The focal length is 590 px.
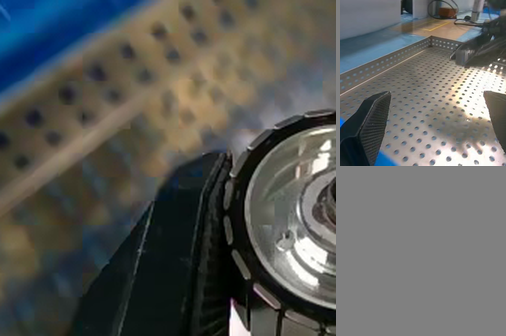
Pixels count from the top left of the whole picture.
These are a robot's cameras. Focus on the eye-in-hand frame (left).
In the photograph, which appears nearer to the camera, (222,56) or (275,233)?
(275,233)

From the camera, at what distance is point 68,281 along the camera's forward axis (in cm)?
21.8

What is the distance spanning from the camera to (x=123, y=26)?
0.238 metres

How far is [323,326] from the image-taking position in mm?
73

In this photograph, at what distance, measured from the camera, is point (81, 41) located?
0.234 meters

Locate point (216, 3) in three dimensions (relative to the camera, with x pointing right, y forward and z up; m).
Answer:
(0.021, 0.253, 0.071)

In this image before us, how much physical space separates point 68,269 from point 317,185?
152mm

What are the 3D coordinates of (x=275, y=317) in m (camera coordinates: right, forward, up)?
(0.014, 0.077, -0.019)

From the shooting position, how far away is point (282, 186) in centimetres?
8.6

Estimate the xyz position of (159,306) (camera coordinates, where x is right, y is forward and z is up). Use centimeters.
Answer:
(-0.1, 6.5, -1.4)

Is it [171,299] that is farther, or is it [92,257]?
[92,257]

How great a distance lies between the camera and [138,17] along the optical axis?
0.238 m

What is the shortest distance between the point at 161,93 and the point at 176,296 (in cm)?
19.3

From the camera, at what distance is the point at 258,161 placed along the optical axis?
0.285 feet

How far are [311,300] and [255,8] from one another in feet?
0.685

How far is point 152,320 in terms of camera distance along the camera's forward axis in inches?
2.49

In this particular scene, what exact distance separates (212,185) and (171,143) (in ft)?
0.498

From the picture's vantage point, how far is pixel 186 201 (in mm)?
81

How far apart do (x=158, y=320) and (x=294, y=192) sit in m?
0.032

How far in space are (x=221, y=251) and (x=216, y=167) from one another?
0.014 m
